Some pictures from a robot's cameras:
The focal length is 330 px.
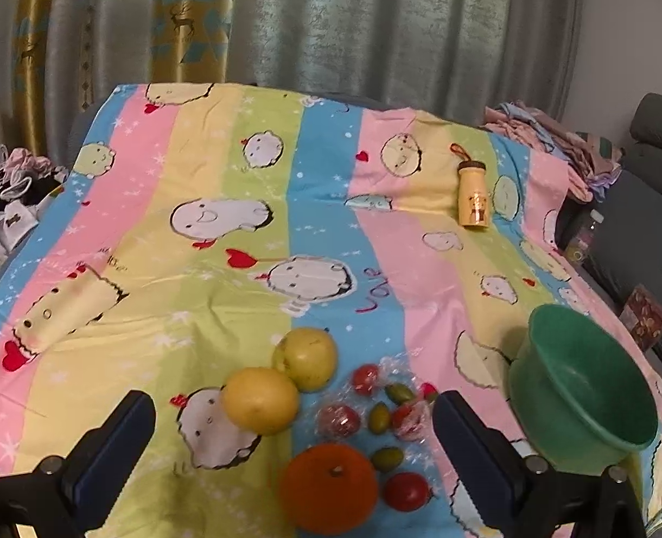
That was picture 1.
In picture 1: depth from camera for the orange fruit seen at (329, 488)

6.6 in.

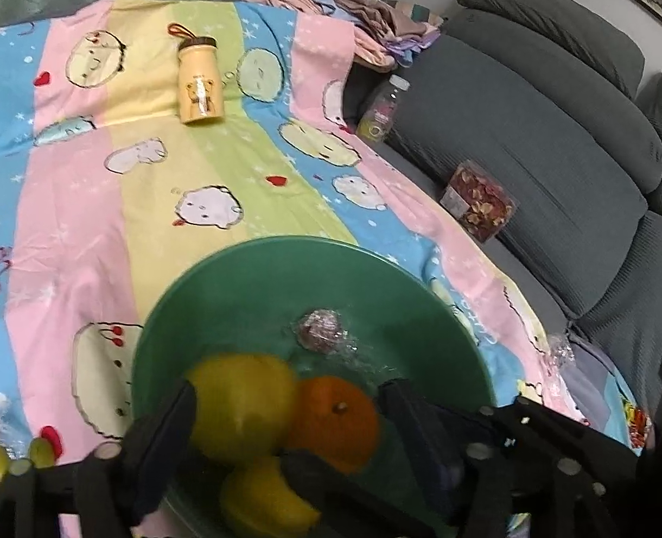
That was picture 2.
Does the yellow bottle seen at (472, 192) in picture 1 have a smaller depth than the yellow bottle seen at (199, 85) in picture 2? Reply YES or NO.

NO.

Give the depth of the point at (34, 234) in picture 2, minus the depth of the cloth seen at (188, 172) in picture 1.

-14.2 in.

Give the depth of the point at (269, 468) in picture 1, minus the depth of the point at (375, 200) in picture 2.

-10.7 in.

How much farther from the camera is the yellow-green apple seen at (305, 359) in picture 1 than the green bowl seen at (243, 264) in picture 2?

1.9 in.

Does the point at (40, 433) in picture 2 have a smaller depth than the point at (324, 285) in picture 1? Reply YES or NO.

YES.

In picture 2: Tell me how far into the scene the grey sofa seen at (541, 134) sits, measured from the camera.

22.2 in.

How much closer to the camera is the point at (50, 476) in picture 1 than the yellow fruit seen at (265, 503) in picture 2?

3.1 in.

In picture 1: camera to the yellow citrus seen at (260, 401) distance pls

8.7 in.

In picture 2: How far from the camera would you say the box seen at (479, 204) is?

21.4 in.

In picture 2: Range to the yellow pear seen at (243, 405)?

5.7 in.

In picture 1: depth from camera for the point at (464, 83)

41.8 in.

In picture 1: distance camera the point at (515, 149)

28.5 in.

